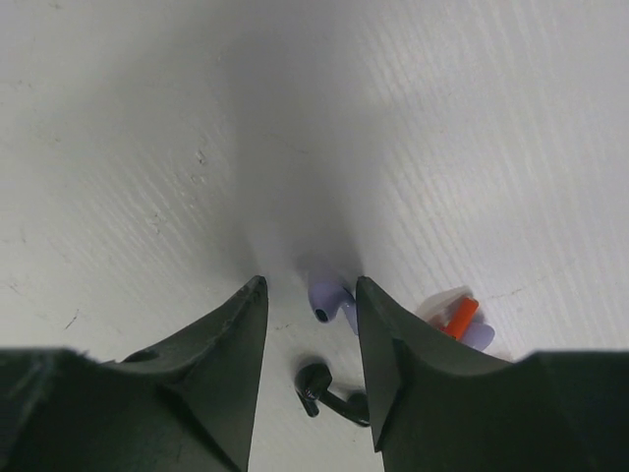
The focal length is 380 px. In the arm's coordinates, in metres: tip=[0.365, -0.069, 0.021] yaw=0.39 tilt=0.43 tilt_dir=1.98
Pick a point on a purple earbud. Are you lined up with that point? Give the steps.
Purple earbud: at (328, 297)
Where the gripper would land: (312, 280)
Offset right in the picture ≈ 0.007 m
Offset up in the picture ≈ -0.006 m
Picture right, in the arm's axes = (cos(yaw), sin(yaw)) = (cos(0.39), sin(0.39)) = (0.925, 0.380)
Picture up, in the arm's axes = (-sin(yaw), cos(yaw)) = (-0.380, 0.925)
Move = offset right × picture right + offset up × picture up = 0.007 × (0.925, 0.380) + (-0.006) × (-0.380, 0.925) = (0.009, -0.003) m
Target = tip + move = (0.365, -0.069) + (0.009, -0.003) = (0.374, -0.072) m
Distance to move = √(0.009² + (-0.003)²) = 0.009 m
Lined up (within 0.02 m)? 0.009 < 0.02, so yes
